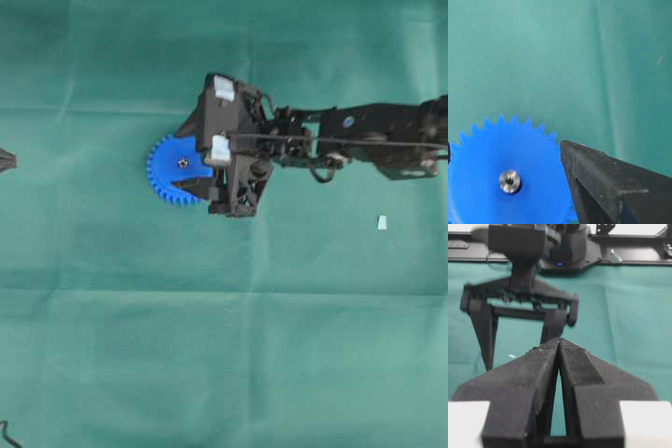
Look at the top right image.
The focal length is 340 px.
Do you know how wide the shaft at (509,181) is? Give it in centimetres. 1.2 centimetres
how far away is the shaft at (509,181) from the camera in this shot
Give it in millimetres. 194 millimetres
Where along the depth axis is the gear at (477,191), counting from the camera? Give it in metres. 0.192 metres
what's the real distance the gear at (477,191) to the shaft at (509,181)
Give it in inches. 0.7 inches
